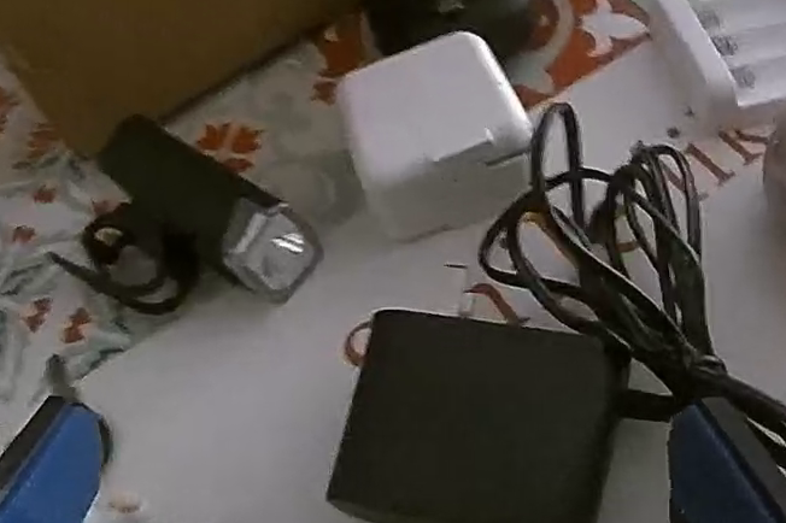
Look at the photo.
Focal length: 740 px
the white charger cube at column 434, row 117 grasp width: 4.3 centimeters
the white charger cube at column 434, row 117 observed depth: 18.2 centimeters
